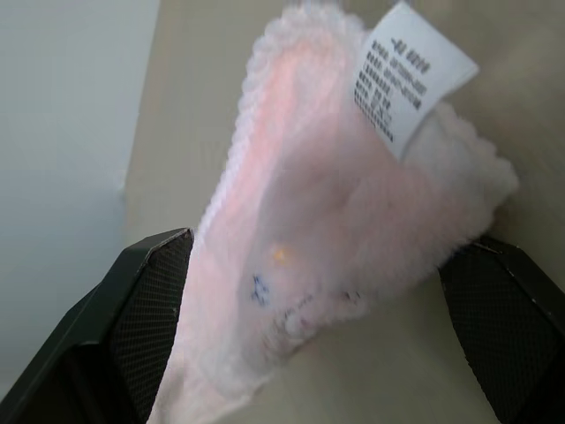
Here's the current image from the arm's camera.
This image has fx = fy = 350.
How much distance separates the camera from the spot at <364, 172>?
86 mm.

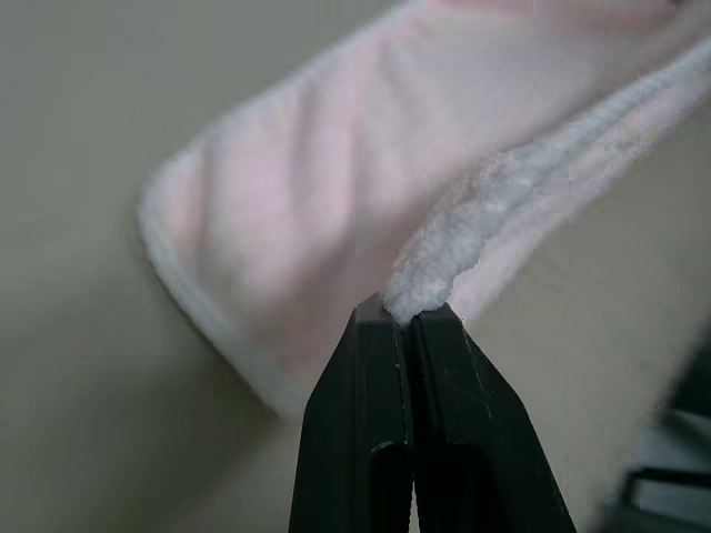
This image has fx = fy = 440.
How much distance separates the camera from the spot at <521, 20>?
301 mm.

